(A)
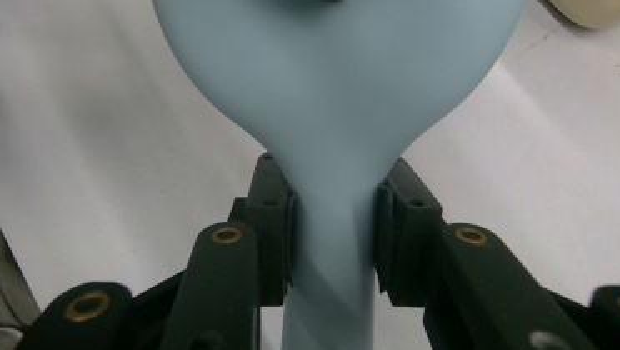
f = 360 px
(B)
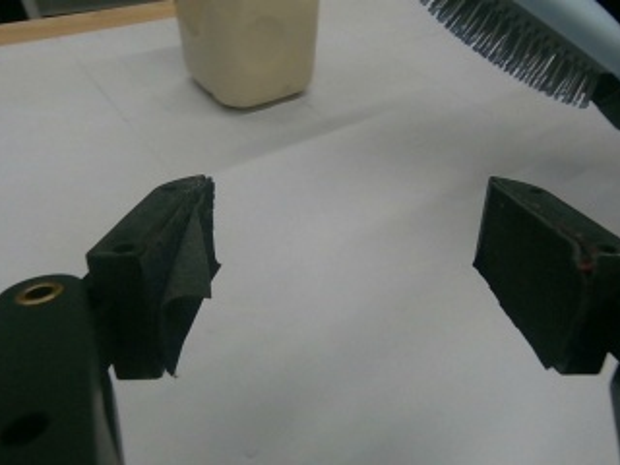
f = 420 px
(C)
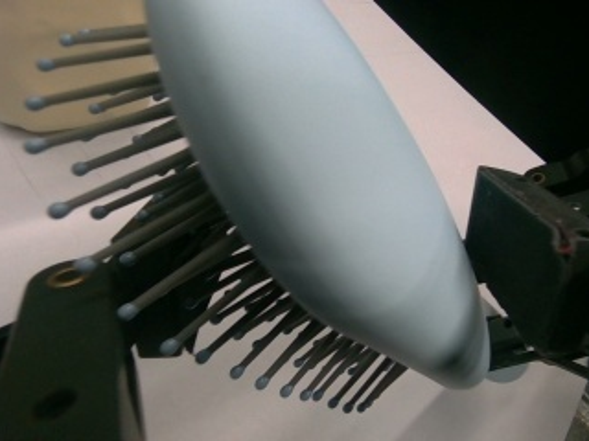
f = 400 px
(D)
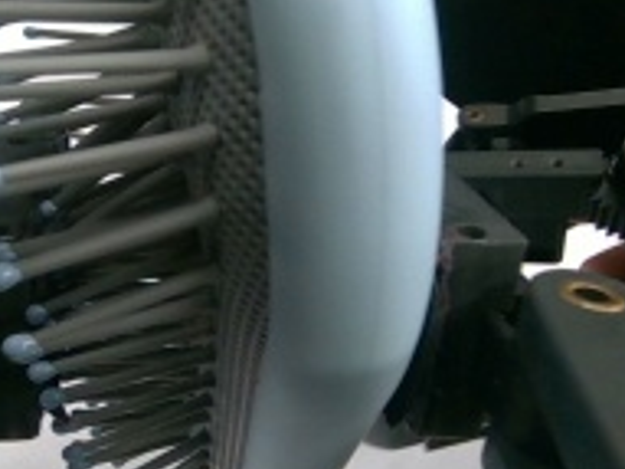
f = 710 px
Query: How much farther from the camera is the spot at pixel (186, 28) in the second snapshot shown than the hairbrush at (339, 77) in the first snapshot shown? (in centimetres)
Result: 21.7 cm.
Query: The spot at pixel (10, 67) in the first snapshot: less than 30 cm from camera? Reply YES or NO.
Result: YES.
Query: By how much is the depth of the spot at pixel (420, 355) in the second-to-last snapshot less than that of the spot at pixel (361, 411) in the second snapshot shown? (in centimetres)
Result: 8.3 cm.
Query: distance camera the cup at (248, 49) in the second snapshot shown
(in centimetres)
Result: 27.1 cm.
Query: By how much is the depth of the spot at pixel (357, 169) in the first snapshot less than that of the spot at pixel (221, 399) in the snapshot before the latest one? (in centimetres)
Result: 9.4 cm.
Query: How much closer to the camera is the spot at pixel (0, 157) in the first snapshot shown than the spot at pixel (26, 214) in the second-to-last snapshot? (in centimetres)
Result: 3.0 cm.
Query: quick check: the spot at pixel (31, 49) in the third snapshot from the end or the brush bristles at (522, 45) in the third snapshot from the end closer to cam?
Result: The brush bristles at (522, 45) in the third snapshot from the end.
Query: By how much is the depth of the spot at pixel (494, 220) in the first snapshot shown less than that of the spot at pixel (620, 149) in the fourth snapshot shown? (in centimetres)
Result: 4.2 cm.
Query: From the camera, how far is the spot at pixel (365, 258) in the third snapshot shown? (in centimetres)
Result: 6.8 cm.
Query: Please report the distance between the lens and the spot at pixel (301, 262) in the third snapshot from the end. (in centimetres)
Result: 21.8 cm.
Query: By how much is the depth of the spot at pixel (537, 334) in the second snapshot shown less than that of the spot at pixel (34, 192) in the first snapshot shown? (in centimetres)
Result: 8.0 cm.
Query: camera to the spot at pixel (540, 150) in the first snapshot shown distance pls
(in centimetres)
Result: 19.2 cm.
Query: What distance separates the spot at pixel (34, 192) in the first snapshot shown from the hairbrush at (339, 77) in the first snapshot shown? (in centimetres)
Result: 16.6 cm.
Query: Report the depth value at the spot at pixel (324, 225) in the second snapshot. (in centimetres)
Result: 23.6 cm.
